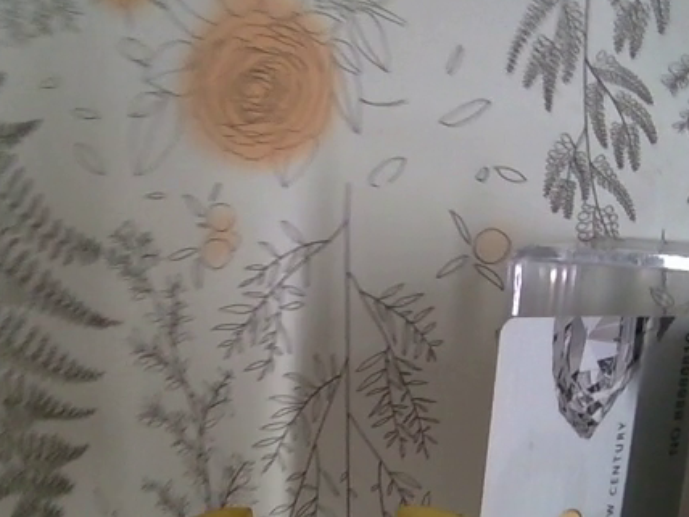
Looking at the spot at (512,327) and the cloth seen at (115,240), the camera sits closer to the spot at (512,327).
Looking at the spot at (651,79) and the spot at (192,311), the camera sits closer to the spot at (651,79).
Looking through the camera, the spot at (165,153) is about 7.3 in away.
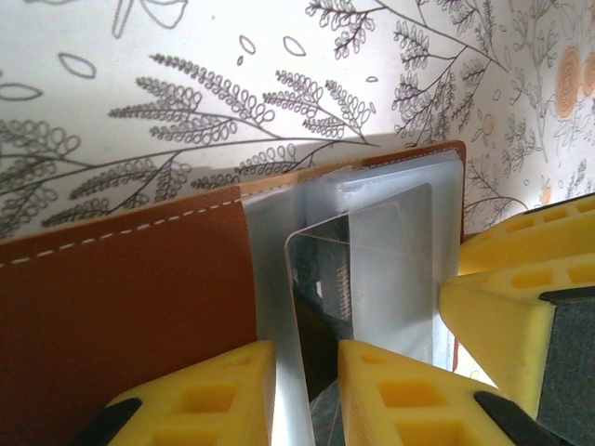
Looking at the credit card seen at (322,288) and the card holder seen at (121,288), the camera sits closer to the card holder.
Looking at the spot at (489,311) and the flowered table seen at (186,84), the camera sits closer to the flowered table seen at (186,84).
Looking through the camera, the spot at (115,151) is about 2.7 in away.
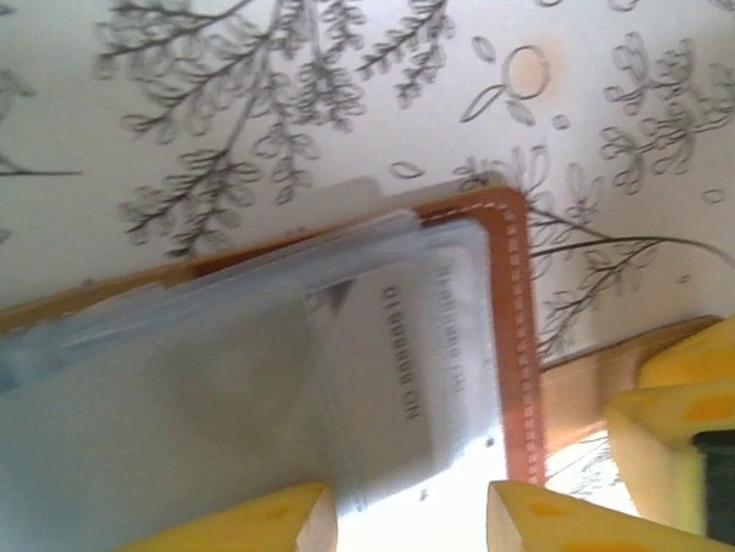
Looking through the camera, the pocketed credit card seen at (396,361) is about 3.6 in away.
